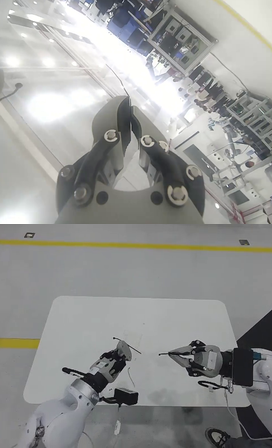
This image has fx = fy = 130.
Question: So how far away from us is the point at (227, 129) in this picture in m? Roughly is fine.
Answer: 3.4 m

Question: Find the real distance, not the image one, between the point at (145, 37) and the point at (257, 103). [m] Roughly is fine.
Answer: 3.1 m

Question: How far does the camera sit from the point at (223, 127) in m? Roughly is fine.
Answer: 3.5 m

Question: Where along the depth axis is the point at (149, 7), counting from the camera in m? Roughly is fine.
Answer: 2.4 m

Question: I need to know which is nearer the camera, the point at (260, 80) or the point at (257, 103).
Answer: The point at (260, 80)

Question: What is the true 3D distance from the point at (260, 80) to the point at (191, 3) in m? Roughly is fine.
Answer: 1.9 m

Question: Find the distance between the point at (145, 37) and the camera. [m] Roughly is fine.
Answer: 2.9 m

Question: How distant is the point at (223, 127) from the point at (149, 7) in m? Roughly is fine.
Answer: 3.4 m

